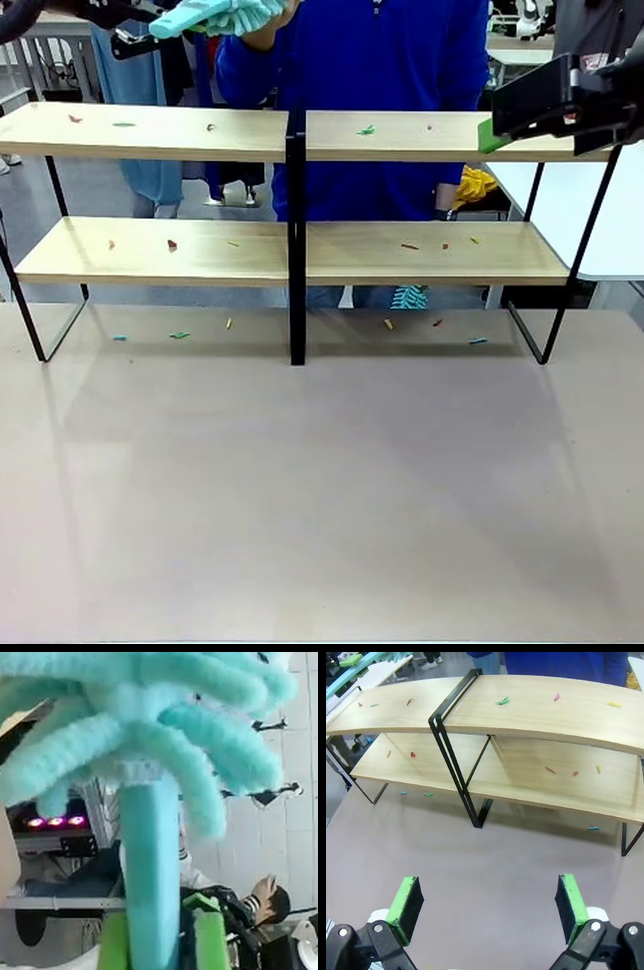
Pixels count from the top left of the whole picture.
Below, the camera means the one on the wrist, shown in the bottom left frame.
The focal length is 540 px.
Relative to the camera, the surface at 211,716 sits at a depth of 10.2 cm.
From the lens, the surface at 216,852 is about 394.6 cm away.
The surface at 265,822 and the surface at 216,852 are 44.3 cm apart.
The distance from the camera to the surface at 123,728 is 9.8 cm.
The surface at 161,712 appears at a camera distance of 10.0 cm.
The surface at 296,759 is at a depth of 346.0 cm.
